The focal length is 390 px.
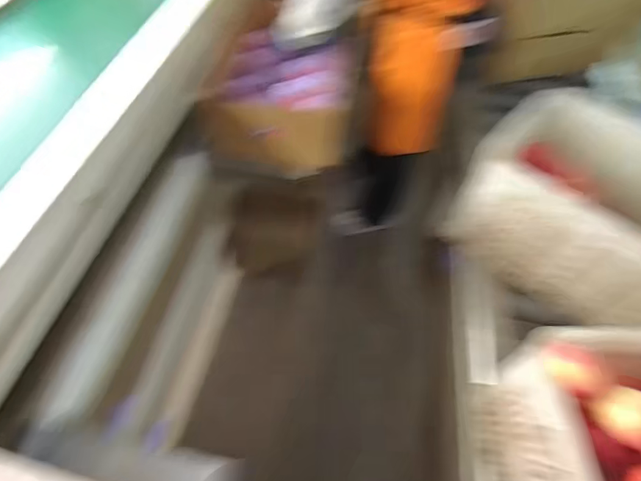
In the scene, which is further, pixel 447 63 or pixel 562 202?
pixel 447 63

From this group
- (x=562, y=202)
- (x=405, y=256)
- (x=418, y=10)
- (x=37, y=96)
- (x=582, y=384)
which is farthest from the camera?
(x=405, y=256)

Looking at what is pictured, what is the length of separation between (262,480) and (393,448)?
45.4 centimetres

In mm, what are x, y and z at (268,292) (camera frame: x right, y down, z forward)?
(-179, 174, 1314)

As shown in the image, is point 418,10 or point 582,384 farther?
point 418,10

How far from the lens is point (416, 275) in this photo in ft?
4.900

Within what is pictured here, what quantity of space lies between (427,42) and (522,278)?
59.9cm

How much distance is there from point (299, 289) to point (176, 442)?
1.909 feet

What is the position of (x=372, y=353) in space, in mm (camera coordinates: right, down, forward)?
(175, 390, 1366)

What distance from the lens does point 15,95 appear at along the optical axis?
3.466ft

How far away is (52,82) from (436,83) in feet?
3.626

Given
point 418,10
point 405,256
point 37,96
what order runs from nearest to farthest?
1. point 418,10
2. point 37,96
3. point 405,256

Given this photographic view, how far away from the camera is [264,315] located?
130.9 centimetres

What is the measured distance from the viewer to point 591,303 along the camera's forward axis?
2.685 feet

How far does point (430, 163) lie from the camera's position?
4.770 feet

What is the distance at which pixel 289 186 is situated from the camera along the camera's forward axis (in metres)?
1.265

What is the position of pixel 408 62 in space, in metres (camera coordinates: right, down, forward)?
(0.219, -0.445, 1.001)

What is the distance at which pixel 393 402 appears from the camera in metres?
1.252

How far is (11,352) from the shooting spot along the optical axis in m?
0.517

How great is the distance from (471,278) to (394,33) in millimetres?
635

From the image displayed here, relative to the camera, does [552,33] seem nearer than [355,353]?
No

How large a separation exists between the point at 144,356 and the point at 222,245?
0.394 meters

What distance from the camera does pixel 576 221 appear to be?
0.791m
